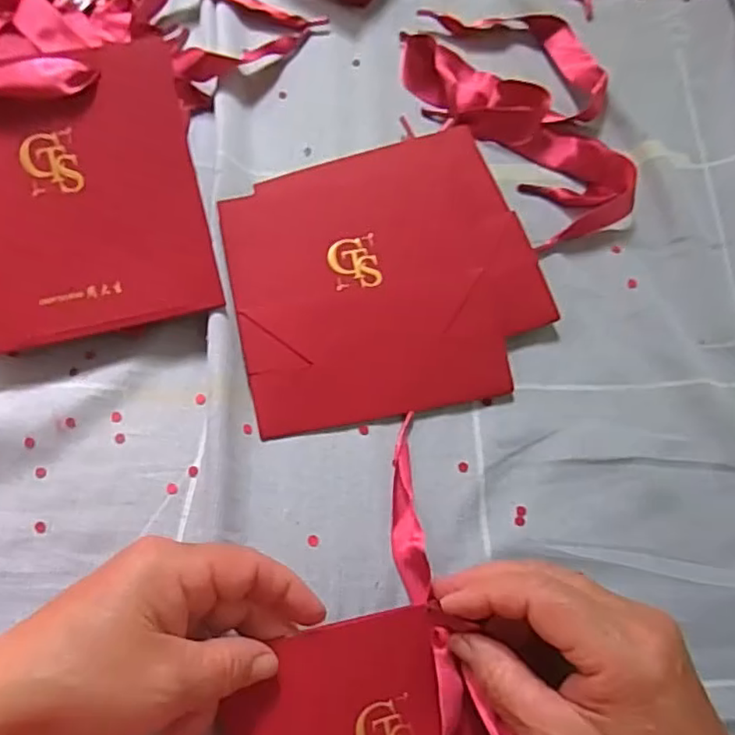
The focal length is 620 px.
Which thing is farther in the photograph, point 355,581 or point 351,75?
point 351,75

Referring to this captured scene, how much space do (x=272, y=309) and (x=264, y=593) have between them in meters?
0.153

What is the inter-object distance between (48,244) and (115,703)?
22.4 centimetres

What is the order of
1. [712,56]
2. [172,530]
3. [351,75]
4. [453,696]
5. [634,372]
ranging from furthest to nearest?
[712,56], [351,75], [634,372], [172,530], [453,696]

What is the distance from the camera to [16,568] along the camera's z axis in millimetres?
271

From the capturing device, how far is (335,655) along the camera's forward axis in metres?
0.265

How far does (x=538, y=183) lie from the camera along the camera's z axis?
41.6 cm

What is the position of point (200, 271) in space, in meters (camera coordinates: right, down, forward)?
(-0.090, -0.050, 0.328)

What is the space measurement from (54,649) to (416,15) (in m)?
0.457

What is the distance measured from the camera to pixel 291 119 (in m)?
0.416

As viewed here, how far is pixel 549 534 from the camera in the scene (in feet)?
1.036

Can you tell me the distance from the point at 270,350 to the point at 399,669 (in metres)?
0.169

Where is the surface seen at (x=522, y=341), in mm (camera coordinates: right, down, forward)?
(87, -13, 364)

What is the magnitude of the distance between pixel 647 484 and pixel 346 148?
0.270 meters

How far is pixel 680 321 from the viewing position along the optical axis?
1.275 ft

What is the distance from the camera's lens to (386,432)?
1.071 ft

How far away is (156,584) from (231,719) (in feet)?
0.267

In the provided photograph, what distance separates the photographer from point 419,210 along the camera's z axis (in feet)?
1.204

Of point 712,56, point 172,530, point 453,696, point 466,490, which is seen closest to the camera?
point 453,696

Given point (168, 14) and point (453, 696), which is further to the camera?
point (168, 14)

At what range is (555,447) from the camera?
338 mm

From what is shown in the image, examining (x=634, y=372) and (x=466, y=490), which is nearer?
(x=466, y=490)

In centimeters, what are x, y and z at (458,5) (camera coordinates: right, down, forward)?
(6.2, -25.6, 47.5)
